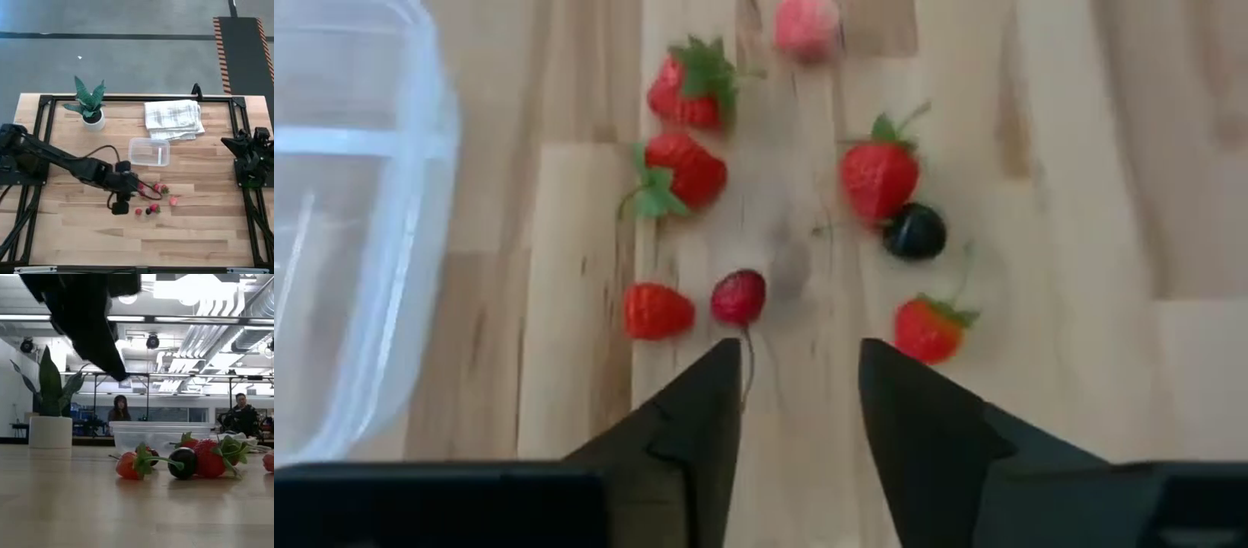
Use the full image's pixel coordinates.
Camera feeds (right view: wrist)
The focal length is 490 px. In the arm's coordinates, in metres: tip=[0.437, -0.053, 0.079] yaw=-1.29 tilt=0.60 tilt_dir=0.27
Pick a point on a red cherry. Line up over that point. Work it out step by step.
Red cherry: at (737, 297)
Going straight down, the gripper lands at: (790, 382)
Offset right in the picture ~ -0.022 m
Offset up in the picture ~ 0.032 m
Picture right, in the arm's axes = (cos(yaw), sin(yaw)) = (cos(-1.29), sin(-1.29)) = (0.277, -0.961)
Picture up, in the arm's axes = (-sin(yaw), cos(yaw)) = (0.961, 0.277)
Move = offset right * picture right + offset up * picture up = -0.022 * (0.277, -0.961) + 0.032 * (0.961, 0.277) = (0.025, 0.030) m
Goal = tip + move = (0.437, -0.053) + (0.025, 0.030) = (0.462, -0.023) m
Length of the move = sqrt(0.025**2 + 0.030**2) = 0.039 m
Already lined up (within 0.02 m)? 0.039 >= 0.02, so no
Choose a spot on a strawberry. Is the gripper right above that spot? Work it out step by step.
Strawberry: at (880, 174)
Going straight down, the gripper lands at: (790, 382)
Offset right in the picture ~ 0.035 m
Offset up in the picture ~ 0.079 m
Picture right, in the arm's axes = (cos(yaw), sin(yaw)) = (cos(-1.29), sin(-1.29)) = (0.277, -0.961)
Picture up, in the arm's axes = (-sin(yaw), cos(yaw)) = (0.961, 0.277)
Move = offset right * picture right + offset up * picture up = 0.035 * (0.277, -0.961) + 0.079 * (0.961, 0.277) = (0.086, -0.012) m
Goal = tip + move = (0.437, -0.053) + (0.086, -0.012) = (0.523, -0.065) m
Length of the move = sqrt(0.086**2 + (-0.012)**2) = 0.087 m
Lined up (within 0.02 m)? 0.087 >= 0.02, so no
